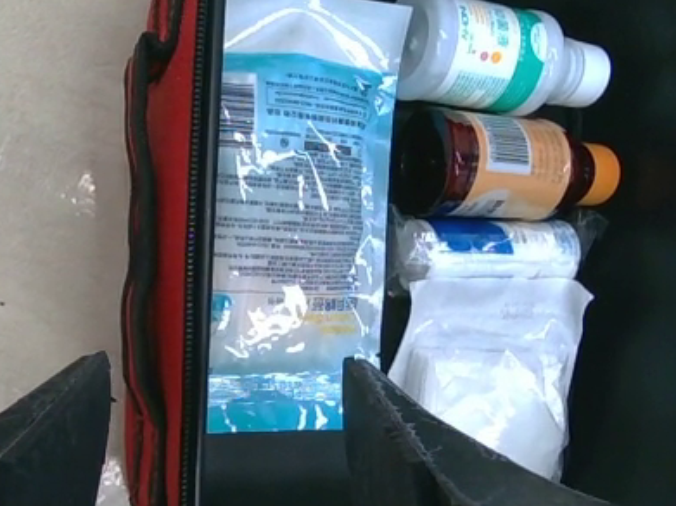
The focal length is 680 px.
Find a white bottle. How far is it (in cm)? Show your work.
Position in the image: (479, 54)
Opposite edges: (493, 111), (508, 7)
Span in the image = sqrt((508 - 493)^2 + (111 - 7)^2) = 105 px
Physical span: about 4.2 cm
Distance from the camera = focal length * physical span / span in the image = 680 * 4.2 / 105 = 27.2 cm
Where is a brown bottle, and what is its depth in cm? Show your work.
Position in the image: (464, 164)
Opposite edges: (505, 217), (508, 117)
Span in the image = sqrt((508 - 505)^2 + (217 - 117)^2) = 100 px
Physical span: about 4.1 cm
Distance from the camera = focal length * physical span / span in the image = 680 * 4.1 / 100 = 27.9 cm
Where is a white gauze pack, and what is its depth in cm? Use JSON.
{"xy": [310, 57], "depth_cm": 26.4}
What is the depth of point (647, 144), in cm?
29.6
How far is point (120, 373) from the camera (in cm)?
26.6
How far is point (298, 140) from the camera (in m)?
0.260
